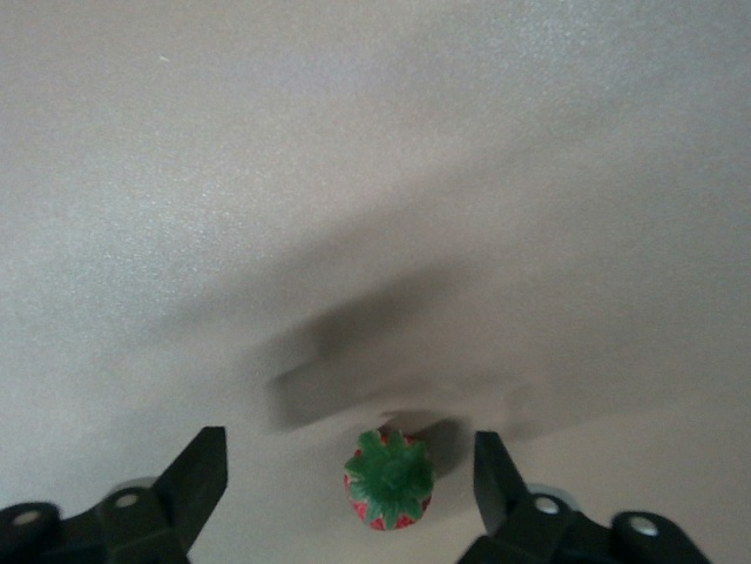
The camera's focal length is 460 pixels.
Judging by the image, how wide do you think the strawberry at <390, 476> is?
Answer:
0.03 m
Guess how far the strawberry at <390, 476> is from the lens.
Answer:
0.14 m
